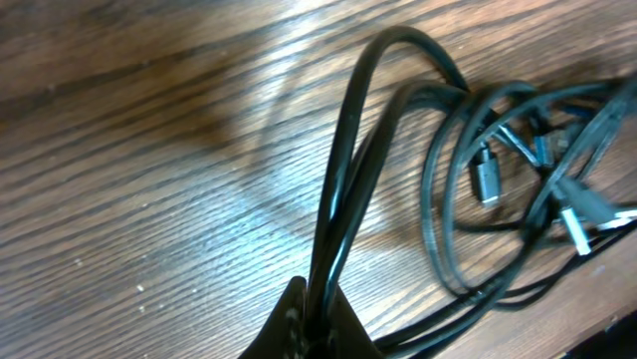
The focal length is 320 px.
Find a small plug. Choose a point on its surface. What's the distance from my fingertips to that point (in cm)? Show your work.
Where the fingertips would meet: at (316, 295), depth ≈ 9.5 cm
Small plug: at (483, 165), depth ≈ 14.6 cm
Forward = object depth - fingertip depth = 14.6 - 9.5 = 5.1 cm
Right of the fingertips ≈ 7.5 cm
Down from the fingertips ≈ -4.1 cm
Distance = sqrt(forward^2 + right^2 + down^2) = sqrt(5.1^2 + 7.5^2 + (-4.1)^2) = 10.0 cm
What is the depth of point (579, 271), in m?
0.235
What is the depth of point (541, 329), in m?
0.259
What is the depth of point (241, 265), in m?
0.132
